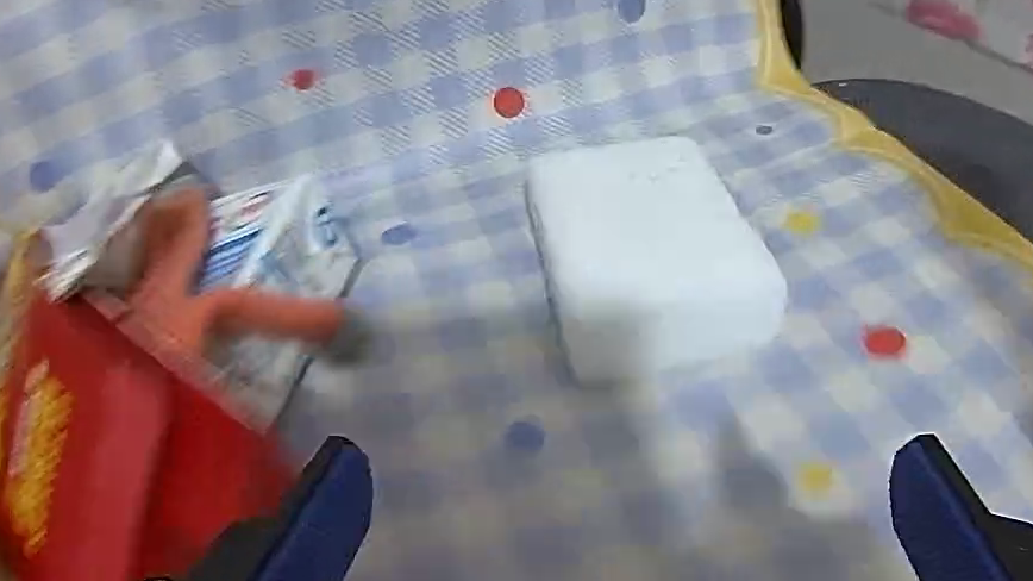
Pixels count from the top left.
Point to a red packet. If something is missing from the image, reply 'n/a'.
(86, 466)
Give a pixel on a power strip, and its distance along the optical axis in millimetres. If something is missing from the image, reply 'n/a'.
n/a
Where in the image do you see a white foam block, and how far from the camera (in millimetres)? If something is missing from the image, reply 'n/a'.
(657, 263), 232 millimetres
